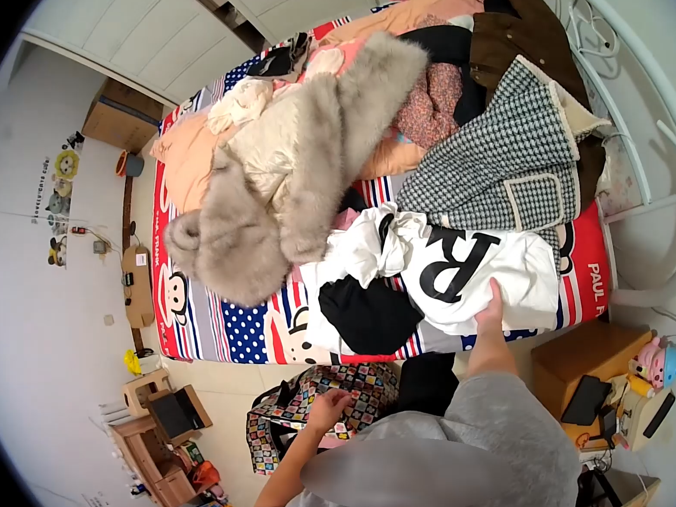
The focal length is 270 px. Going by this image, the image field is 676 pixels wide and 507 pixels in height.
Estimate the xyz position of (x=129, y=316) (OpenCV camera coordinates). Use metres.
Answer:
(-2.103, 0.622, 1.997)

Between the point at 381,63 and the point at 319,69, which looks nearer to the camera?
the point at 381,63

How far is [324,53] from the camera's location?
2.209 feet

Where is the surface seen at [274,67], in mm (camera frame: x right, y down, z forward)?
(-250, -683, 788)

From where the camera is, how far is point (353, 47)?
2.164 feet

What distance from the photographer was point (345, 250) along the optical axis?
65.9cm

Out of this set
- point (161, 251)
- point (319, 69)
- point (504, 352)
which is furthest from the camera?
point (161, 251)

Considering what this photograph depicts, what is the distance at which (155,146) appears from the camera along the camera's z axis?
4.042ft

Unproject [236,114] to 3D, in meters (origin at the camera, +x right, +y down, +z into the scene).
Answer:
(-0.362, -0.477, 0.786)

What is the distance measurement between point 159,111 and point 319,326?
3016mm

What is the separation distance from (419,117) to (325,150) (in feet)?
0.818

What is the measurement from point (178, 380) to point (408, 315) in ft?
6.643

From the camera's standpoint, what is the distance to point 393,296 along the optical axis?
70.3 cm

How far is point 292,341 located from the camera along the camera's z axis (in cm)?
86.7

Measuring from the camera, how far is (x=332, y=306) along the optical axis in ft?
2.249

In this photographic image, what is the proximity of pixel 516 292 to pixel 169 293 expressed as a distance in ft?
4.676

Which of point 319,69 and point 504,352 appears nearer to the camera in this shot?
point 504,352

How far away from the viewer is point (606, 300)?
1.642 ft

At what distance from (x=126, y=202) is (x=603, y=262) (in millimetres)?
3776

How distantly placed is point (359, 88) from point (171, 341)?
1.386m

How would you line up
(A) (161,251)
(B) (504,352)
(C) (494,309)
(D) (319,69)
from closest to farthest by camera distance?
(B) (504,352) < (C) (494,309) < (D) (319,69) < (A) (161,251)

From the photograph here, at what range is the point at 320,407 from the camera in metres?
0.460

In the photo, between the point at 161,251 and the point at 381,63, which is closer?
the point at 381,63
